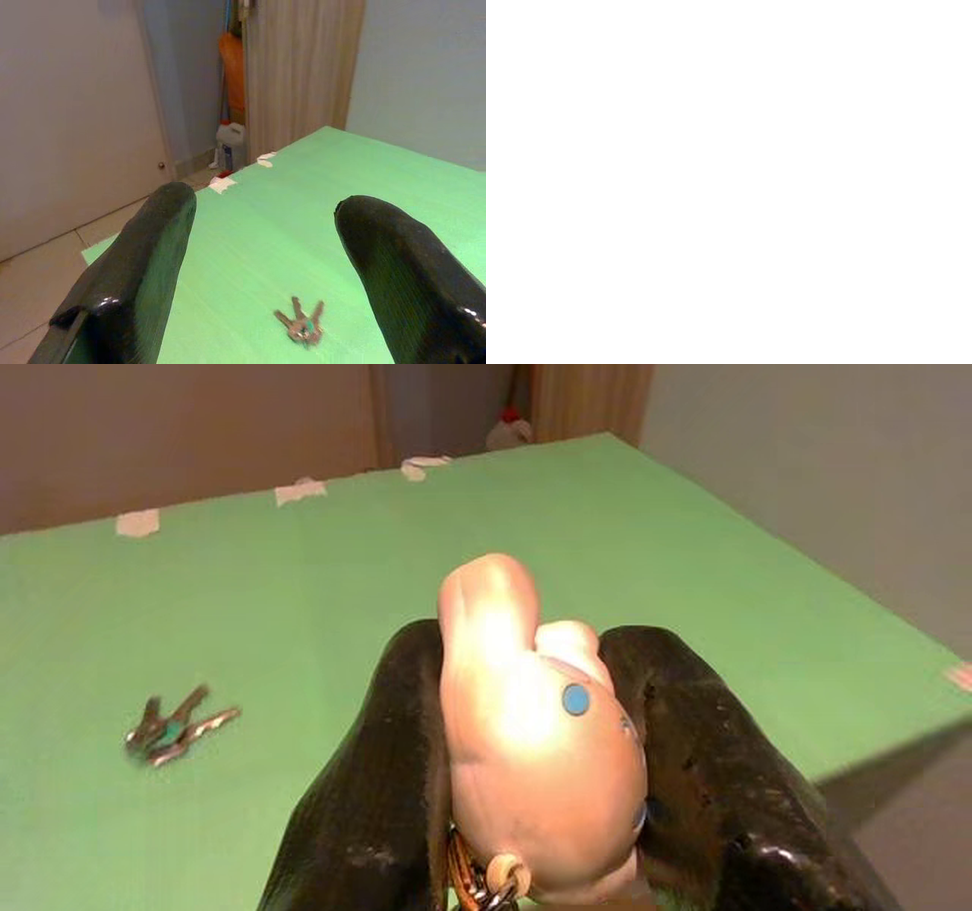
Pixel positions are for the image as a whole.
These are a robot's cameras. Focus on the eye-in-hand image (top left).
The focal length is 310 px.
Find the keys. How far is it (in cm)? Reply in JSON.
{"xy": [301, 324], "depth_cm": 31.8}
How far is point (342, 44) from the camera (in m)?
0.783
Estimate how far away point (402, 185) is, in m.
0.520
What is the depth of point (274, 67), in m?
0.947
